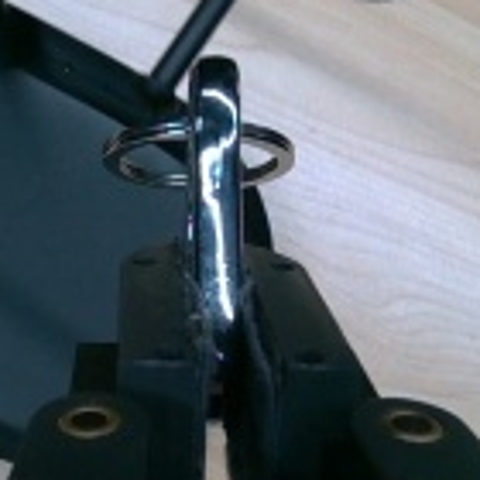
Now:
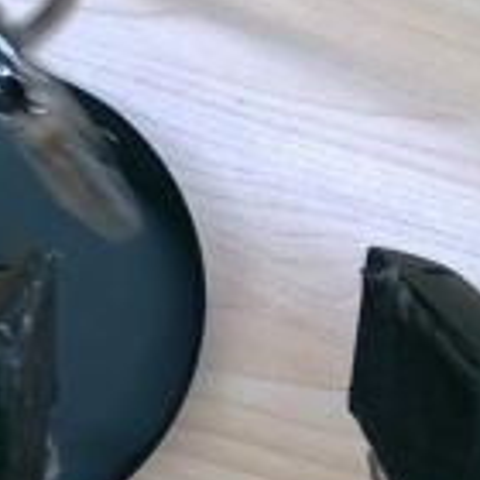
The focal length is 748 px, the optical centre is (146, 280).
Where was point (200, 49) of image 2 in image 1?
[283, 82]
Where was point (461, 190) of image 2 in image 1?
out of view
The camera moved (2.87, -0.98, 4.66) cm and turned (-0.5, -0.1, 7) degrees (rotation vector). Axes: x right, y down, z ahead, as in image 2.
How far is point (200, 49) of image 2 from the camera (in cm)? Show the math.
Match in image 1: (283, 82)
Lens distortion: small
Corrected for the turn = (283, 82) rotated by (0.5, 0.1, -7) degrees = (259, 60)
Shift in x = 259 − 200 = 59 px
Pixels from centre = 259 − 146 = 113 px
Depth = (focal length × move right − pixels from centre × move ahead) / shift = (748 × 2.87 − 113 × 4.66) / 59 = (2146.76 − 526.58) / 59 = 1620.18 / 59 = 27.5 cm
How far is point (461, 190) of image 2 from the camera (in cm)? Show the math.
Match in image 1: out of view, so can't triangulate
Estimated depth ≈ 26.9 cm
